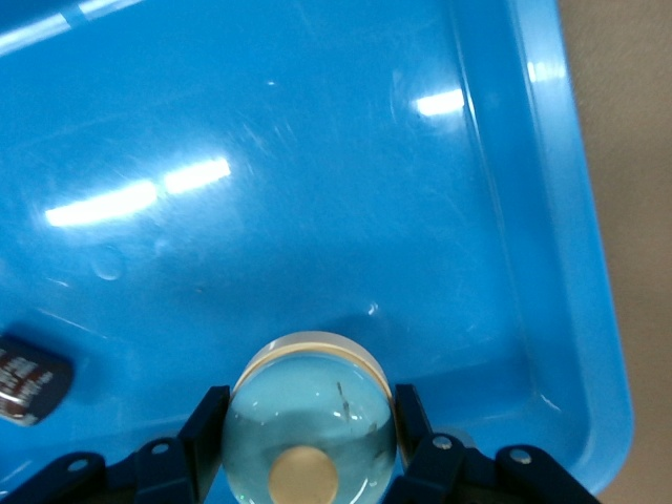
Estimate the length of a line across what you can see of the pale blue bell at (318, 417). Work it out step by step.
True size ~ 5.4 cm
Edges: (226, 417), (395, 417)
Size in the image = 395 - 226 = 169 px
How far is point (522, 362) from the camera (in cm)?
16.8
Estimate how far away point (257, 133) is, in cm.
16.7
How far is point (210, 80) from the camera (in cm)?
16.5
